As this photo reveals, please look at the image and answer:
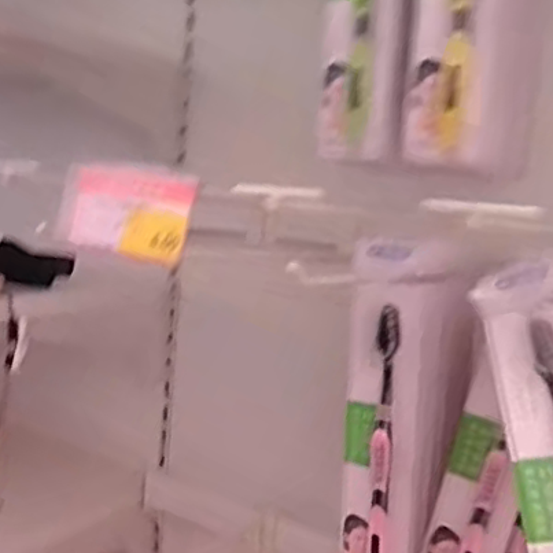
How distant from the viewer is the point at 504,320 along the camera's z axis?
0.40 m

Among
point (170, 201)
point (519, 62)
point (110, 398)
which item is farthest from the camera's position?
point (110, 398)

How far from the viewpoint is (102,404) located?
2.326 ft

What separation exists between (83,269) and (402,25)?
1.107 feet

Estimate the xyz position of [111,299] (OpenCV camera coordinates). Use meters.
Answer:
(-0.152, 0.022, 0.691)

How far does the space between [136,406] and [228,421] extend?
10.0 cm

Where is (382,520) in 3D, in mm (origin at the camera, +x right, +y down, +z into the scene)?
(65, 155, 488)

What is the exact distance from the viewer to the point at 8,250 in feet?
2.09

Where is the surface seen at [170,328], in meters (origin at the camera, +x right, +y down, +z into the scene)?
(-0.107, 0.053, 0.756)

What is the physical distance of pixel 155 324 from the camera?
740mm

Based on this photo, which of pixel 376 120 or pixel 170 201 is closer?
pixel 170 201

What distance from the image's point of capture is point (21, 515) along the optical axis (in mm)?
647

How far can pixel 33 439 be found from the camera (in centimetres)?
66.4

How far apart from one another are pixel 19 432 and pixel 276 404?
0.26 meters

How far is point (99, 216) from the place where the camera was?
35.8 cm

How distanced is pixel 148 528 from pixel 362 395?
1.265ft

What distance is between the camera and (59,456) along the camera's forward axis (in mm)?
692

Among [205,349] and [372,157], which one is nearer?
[372,157]

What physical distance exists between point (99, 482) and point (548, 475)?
460 mm

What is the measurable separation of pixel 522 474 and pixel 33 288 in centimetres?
40.6

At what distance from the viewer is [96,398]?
2.305 feet

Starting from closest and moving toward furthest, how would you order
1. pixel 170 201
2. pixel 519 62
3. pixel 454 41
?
pixel 170 201
pixel 454 41
pixel 519 62

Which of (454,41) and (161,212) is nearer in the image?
(161,212)
